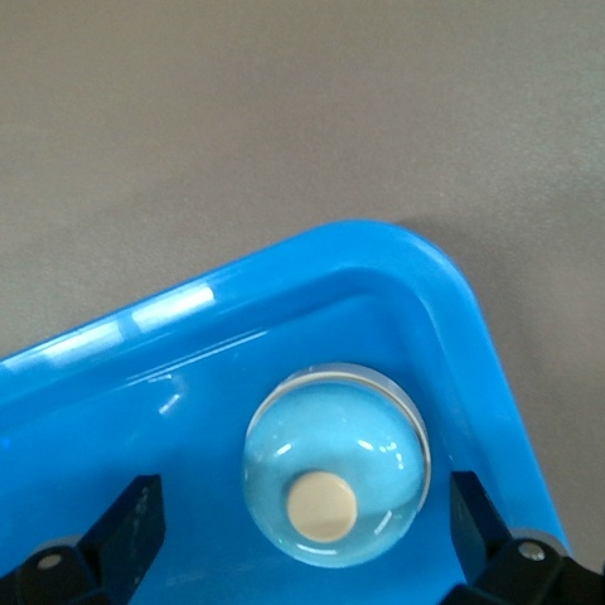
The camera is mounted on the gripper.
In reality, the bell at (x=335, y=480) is 60 millimeters wide.
